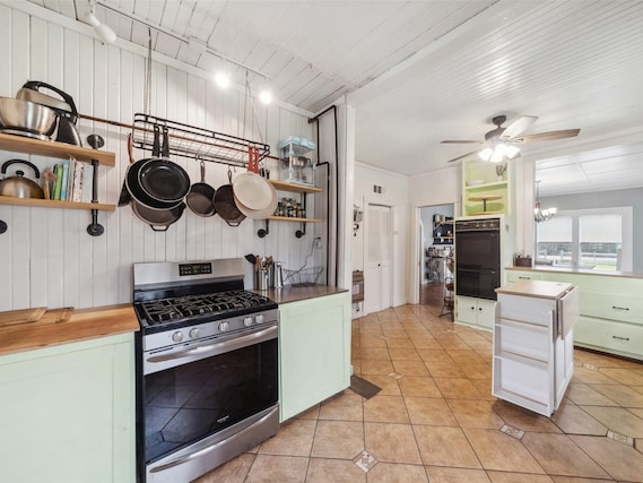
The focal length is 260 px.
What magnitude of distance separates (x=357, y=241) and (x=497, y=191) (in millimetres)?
2314

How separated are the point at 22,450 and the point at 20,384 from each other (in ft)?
0.93

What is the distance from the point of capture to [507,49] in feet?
6.22

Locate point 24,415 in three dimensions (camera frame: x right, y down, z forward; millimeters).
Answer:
(-1248, 731, 1104)

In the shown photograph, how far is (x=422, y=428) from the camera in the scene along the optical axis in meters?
1.86

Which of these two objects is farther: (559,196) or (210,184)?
(559,196)

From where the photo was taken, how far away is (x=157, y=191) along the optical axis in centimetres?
167

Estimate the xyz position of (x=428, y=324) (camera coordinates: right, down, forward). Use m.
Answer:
(1.74, 1.34, 4.18)

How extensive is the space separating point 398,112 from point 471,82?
29.5 inches

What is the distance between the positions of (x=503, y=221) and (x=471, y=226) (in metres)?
0.42

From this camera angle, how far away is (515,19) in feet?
5.32

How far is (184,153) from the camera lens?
2.05 m

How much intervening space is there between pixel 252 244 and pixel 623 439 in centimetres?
302

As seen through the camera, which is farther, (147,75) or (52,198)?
(147,75)

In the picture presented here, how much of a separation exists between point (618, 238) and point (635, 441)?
20.9 feet

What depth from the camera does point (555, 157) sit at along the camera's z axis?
12.4ft

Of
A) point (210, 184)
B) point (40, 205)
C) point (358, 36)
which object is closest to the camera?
point (40, 205)

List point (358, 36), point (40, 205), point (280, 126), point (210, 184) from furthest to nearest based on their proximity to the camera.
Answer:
point (280, 126) → point (210, 184) → point (358, 36) → point (40, 205)

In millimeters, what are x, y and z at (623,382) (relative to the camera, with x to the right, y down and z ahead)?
(2832, 1326, 2401)

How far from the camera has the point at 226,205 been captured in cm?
212

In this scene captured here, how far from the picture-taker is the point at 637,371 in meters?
2.61

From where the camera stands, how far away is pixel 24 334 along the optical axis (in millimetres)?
1205

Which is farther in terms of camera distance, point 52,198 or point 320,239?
point 320,239
